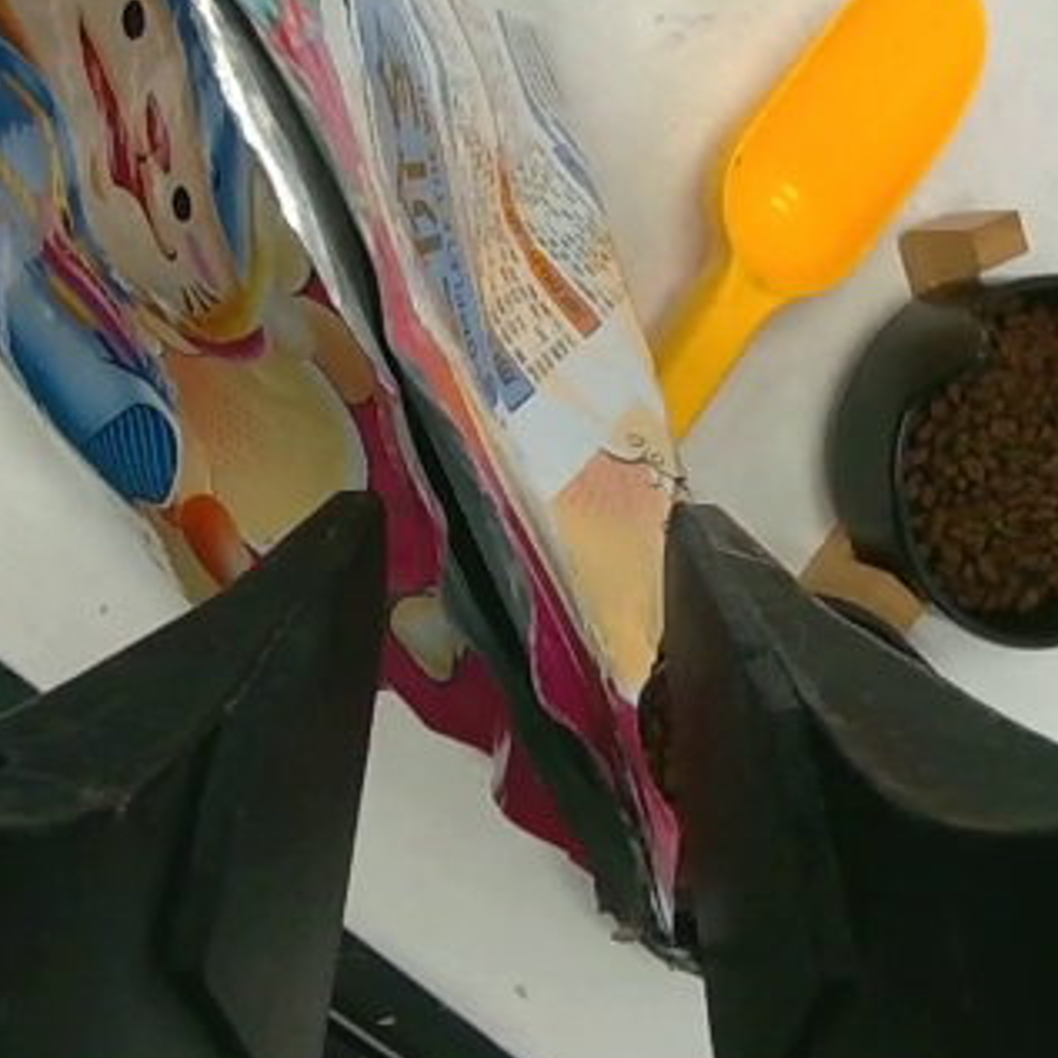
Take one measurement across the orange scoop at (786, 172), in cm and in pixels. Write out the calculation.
Real span ≈ 6.1 cm
Edges: (734, 127), (873, 247)
Span in pixels = √((873 - 734)² + (247 - 127)²) = 184 px
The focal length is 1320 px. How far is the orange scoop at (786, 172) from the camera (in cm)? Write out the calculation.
Depth = focal length × real span / span in pixels = 1320 × 6.1 / 184 = 43.8 cm
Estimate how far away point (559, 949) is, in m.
0.453
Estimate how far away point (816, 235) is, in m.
0.423
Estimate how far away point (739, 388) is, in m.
0.463
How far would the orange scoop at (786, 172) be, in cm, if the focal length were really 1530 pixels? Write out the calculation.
Depth = focal length × real span / span in pixels = 1530 × 6.1 / 184 = 50.7 cm
